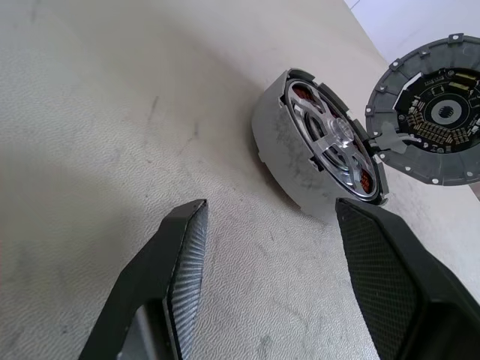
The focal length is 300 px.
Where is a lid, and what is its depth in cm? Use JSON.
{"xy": [422, 110], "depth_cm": 18.0}
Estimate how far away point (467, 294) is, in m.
0.061
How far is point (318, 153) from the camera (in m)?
0.139
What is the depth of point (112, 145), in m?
0.104
